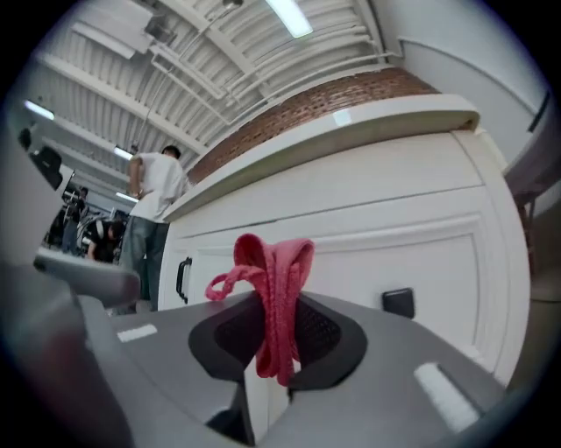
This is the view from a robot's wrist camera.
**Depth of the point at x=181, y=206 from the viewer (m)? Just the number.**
0.370

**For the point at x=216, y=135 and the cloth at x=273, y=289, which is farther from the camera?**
point at x=216, y=135

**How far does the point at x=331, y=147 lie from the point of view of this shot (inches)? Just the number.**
6.6

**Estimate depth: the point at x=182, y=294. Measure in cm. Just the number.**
27.6

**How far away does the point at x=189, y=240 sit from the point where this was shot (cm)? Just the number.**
34.6

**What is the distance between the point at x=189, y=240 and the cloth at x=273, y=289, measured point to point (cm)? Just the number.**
37.5

